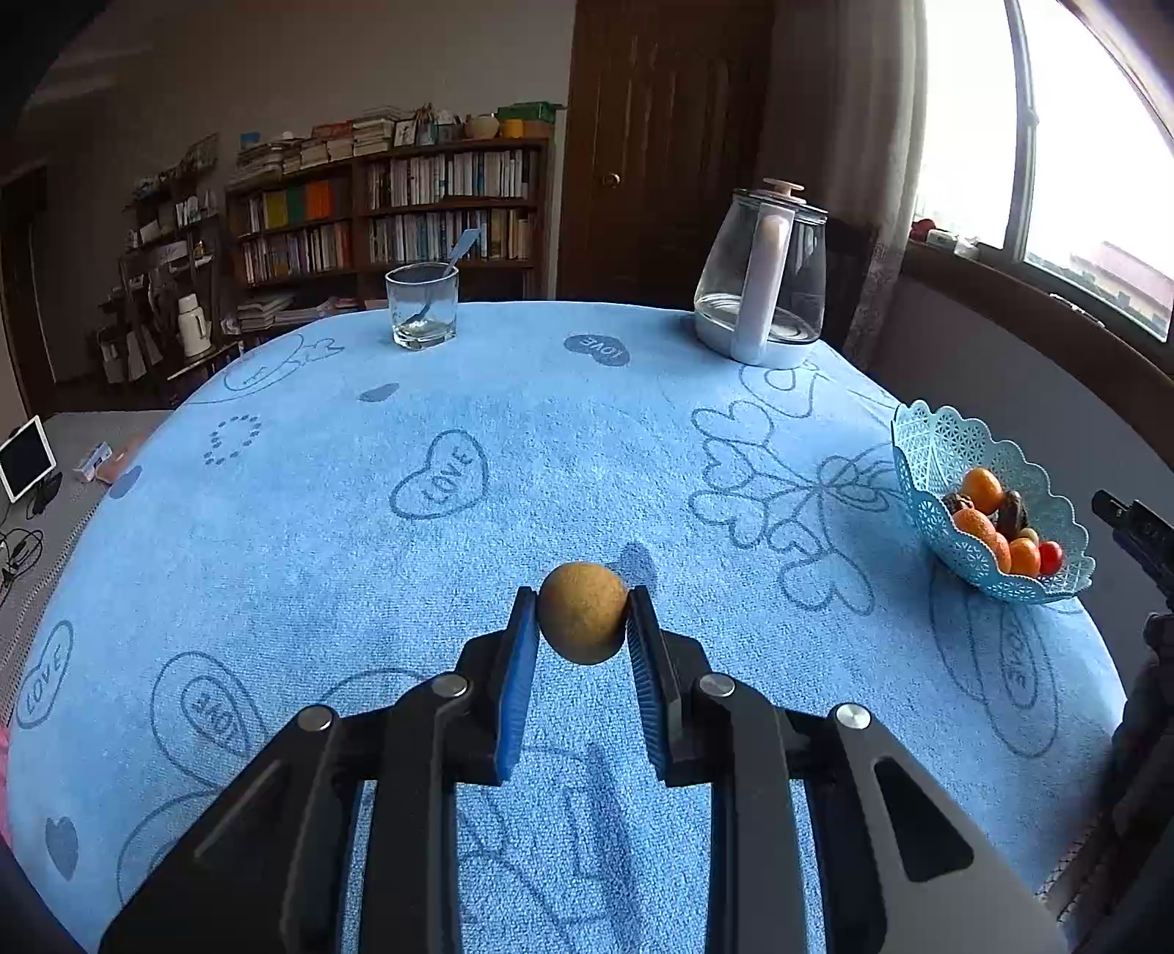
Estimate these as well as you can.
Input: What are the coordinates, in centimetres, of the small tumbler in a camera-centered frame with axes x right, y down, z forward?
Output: (-15.5, -18.6, 39.2)
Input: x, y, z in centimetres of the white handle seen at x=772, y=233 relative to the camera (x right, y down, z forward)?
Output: (17.1, -22.5, 33.5)
